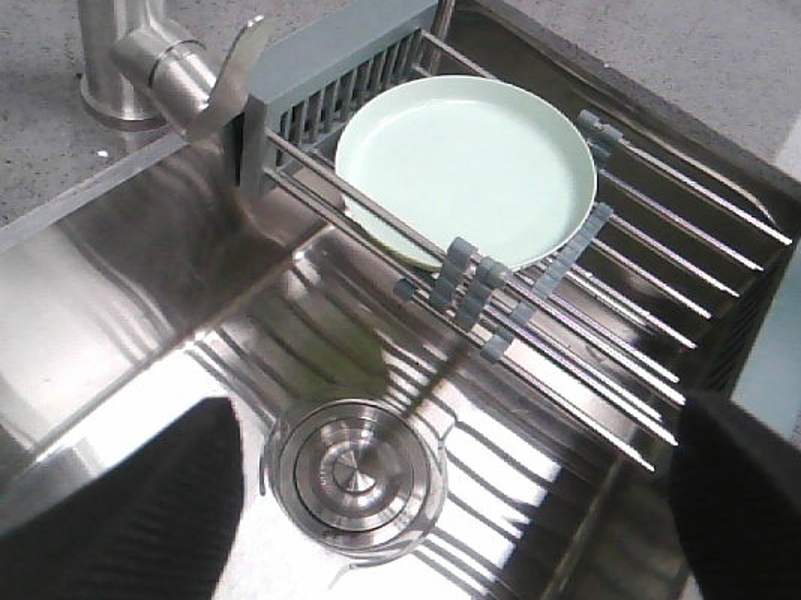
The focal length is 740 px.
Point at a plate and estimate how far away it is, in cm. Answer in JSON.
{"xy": [474, 161], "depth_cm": 55.3}
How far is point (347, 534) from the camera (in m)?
0.515
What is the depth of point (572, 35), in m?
0.606
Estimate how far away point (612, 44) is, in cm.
61.4
